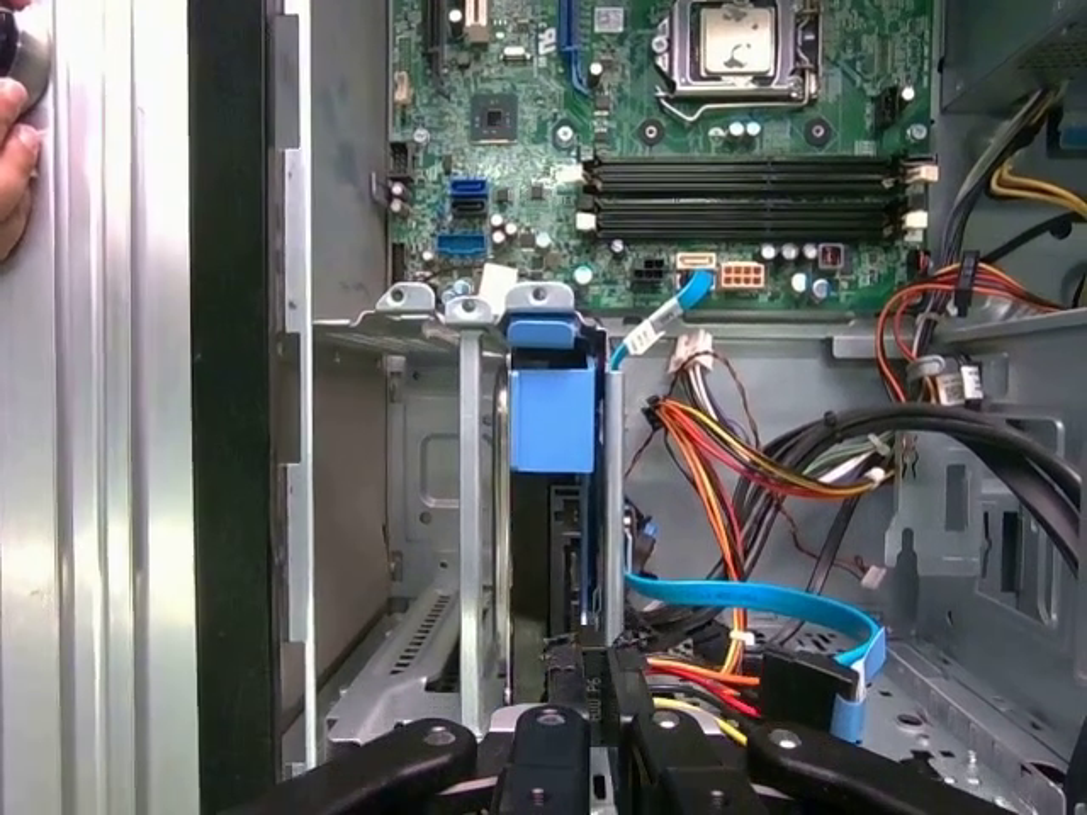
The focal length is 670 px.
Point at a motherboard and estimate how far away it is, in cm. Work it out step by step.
Location: (608, 148)
Endpoints: (389, 157), (926, 157)
Span in the image = 926 − 389 = 537 px
True span ≈ 23.7 cm
Depth = focal length × true span ÷ span in the image = 670 × 23.7 ÷ 537 = 29.6 cm
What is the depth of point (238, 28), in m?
0.156
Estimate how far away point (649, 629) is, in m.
0.261
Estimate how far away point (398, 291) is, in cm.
17.2
